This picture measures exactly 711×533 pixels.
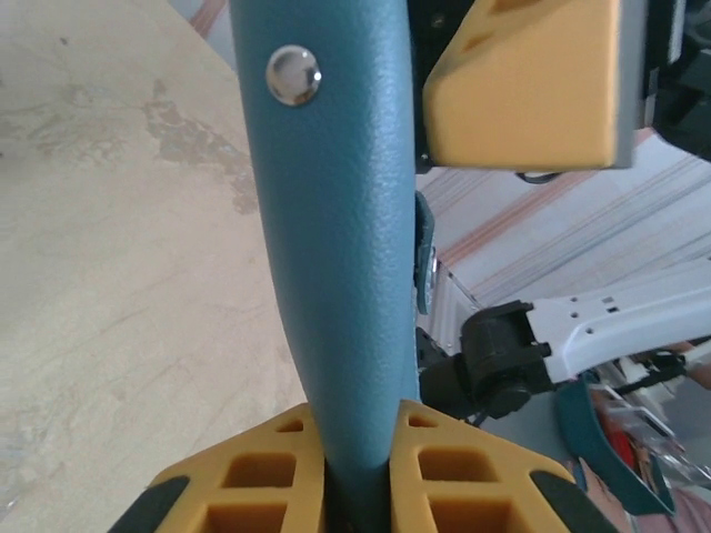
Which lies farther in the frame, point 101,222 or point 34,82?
point 34,82

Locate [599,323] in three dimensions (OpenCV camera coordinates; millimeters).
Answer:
(213, 52, 369)

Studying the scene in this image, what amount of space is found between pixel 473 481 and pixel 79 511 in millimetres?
233

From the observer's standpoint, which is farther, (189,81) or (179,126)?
(189,81)

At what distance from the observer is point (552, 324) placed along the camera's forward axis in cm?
38.5

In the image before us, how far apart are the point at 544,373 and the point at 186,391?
29.3 centimetres

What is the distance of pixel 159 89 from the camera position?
0.448m

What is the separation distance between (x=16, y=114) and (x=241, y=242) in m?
0.193

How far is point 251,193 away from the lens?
0.465 meters

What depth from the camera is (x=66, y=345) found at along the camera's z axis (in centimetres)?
25.4

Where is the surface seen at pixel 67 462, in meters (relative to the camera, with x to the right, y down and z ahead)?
(-0.148, 0.104, 0.224)

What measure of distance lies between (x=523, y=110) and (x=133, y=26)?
0.537 meters

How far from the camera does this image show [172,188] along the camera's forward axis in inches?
15.20

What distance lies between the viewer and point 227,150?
1.561 feet

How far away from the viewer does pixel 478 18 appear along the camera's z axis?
0.272ft

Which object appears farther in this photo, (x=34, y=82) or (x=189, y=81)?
(x=189, y=81)

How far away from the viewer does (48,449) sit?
22.1cm

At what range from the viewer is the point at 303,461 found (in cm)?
6.8

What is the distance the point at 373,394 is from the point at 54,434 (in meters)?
0.241

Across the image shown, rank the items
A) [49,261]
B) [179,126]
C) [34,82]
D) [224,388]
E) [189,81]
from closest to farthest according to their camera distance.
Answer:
[49,261]
[224,388]
[34,82]
[179,126]
[189,81]

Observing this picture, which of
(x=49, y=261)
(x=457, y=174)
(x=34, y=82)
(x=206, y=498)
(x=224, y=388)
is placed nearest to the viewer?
(x=206, y=498)

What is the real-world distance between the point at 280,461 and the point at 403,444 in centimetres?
2.1

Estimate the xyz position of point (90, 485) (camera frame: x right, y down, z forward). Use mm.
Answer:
(-137, 117, 226)
